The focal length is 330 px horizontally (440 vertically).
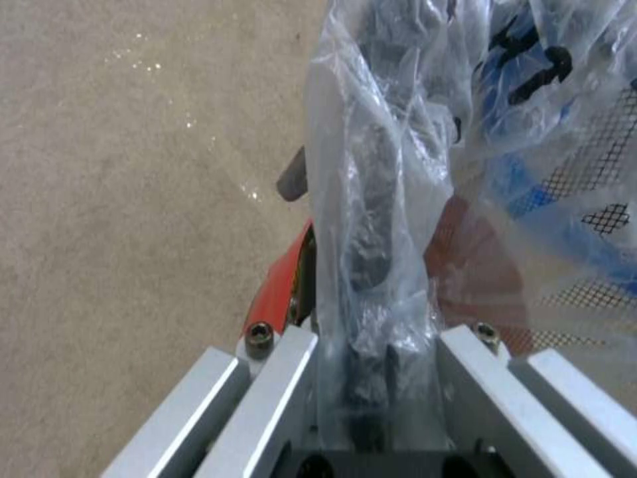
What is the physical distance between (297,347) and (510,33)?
0.14 metres

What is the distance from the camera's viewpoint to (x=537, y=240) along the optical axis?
0.19 meters

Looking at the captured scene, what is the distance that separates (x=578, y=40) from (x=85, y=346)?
0.49m

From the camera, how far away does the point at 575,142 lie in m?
0.16

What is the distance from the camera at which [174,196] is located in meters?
0.51

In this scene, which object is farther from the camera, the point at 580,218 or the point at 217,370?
the point at 580,218

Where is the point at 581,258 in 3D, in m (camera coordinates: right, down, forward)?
(0.146, 0.009, 0.178)

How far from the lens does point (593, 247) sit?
174 mm

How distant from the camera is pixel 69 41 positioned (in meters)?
0.52

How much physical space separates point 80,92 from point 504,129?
1.905ft

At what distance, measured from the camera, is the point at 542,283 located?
0.19 meters

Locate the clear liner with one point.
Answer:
(391, 166)

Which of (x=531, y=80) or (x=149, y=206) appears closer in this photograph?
(x=531, y=80)

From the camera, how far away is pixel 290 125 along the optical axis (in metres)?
0.69

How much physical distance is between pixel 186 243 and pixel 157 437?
1.501ft

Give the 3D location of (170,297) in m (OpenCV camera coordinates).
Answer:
(-0.206, 0.064, 0.453)

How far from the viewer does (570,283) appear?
0.604ft

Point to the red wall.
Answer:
[279,293]

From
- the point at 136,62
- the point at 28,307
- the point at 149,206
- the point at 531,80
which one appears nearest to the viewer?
the point at 531,80
